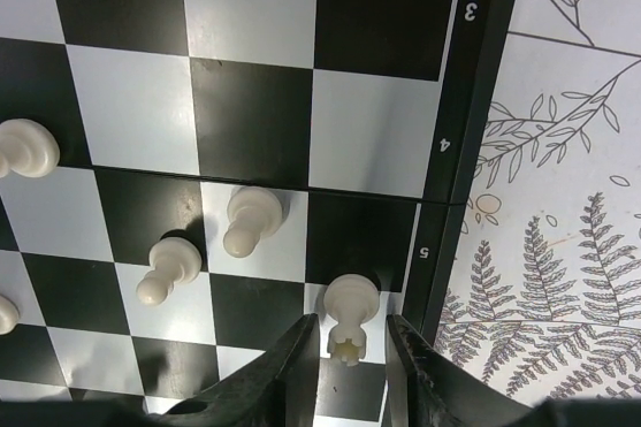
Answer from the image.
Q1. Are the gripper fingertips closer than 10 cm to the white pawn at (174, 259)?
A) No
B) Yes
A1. B

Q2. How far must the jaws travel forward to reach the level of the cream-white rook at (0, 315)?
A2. 7 mm

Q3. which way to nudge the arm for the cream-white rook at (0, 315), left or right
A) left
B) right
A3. A

